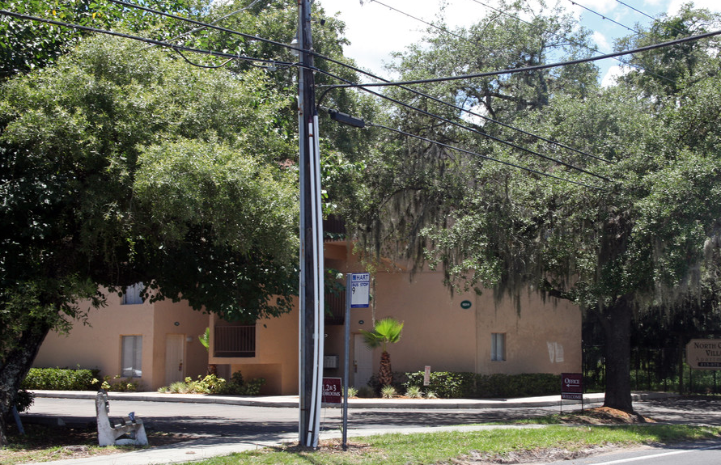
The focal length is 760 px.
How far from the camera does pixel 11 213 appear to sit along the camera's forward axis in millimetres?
12526

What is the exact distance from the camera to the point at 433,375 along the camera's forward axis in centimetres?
2650

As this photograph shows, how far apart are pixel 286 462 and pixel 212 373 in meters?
19.0

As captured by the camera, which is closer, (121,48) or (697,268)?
(121,48)

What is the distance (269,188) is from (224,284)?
330 cm

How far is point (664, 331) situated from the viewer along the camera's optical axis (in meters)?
31.3

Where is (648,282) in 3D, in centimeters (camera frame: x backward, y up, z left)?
(-1511, -101, -578)

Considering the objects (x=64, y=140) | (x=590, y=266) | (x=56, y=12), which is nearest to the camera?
(x=64, y=140)

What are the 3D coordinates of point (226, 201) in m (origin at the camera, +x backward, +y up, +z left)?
(-11.76, 0.47, 2.05)

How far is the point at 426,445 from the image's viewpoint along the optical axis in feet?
40.8

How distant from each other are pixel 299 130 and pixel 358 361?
1753 cm

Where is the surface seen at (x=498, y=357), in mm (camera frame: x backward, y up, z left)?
(-28126, -4667, -5149)

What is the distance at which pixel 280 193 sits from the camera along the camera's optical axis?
1229cm

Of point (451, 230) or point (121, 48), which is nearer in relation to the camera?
point (121, 48)

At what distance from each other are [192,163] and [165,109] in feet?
5.51

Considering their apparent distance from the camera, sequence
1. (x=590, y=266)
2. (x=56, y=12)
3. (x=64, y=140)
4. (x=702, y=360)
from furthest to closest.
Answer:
(x=702, y=360) > (x=590, y=266) > (x=56, y=12) > (x=64, y=140)

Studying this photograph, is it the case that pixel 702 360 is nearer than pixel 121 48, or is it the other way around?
pixel 121 48

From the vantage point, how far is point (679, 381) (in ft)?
99.8

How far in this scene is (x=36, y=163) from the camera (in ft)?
40.3

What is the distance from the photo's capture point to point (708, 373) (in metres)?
30.6

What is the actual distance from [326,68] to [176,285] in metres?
10.8

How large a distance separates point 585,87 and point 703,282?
7329 mm

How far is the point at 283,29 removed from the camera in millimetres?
24474
